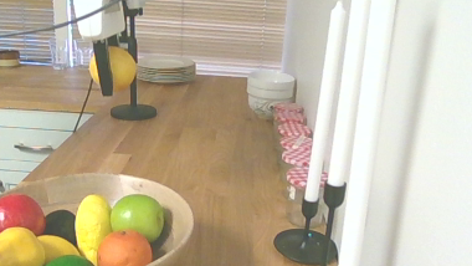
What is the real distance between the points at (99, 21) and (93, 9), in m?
0.021
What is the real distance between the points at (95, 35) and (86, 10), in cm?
3.9
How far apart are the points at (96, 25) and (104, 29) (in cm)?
2.6
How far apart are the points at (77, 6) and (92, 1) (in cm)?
2.5
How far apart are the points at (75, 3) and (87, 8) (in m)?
0.021
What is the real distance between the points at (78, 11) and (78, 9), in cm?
0.4
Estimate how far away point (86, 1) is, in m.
0.747
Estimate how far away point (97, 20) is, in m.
0.750
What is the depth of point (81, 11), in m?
0.749
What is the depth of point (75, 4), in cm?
74.8
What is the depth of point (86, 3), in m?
0.747
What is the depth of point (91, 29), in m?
0.753
